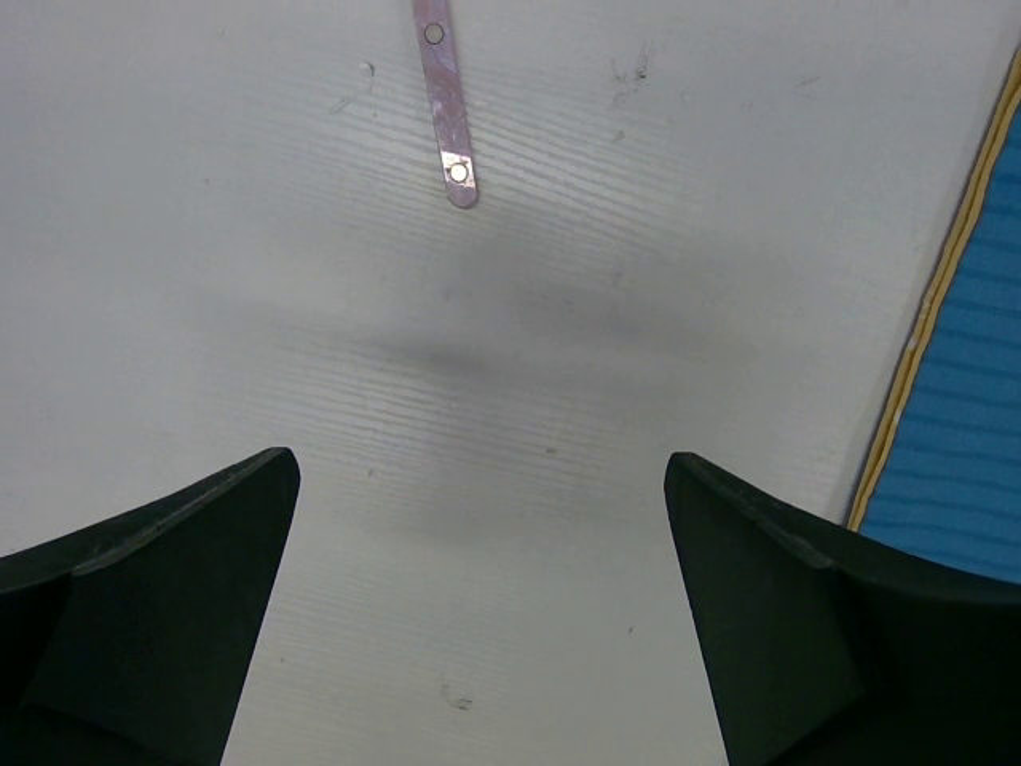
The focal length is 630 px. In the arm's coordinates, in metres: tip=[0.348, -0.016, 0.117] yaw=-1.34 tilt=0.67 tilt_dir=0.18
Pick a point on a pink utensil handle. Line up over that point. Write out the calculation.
Pink utensil handle: at (434, 27)
Where the gripper would land: (480, 382)
Offset right in the image ≈ -0.016 m
Offset up in the image ≈ 0.126 m
Image right, in the arm's axes = (cos(yaw), sin(yaw)) = (cos(-1.34), sin(-1.34)) = (0.229, -0.973)
Image up, in the arm's axes = (-sin(yaw), cos(yaw)) = (0.973, 0.229)
Move = offset right * image right + offset up * image up = -0.016 * (0.229, -0.973) + 0.126 * (0.973, 0.229) = (0.119, 0.044) m
Target = tip + move = (0.348, -0.016) + (0.119, 0.044) = (0.467, 0.028) m
Length of the move = sqrt(0.119^2 + 0.044^2) = 0.127 m
Lined up before the move (within 0.02 m)? 0.127 >= 0.02, so no
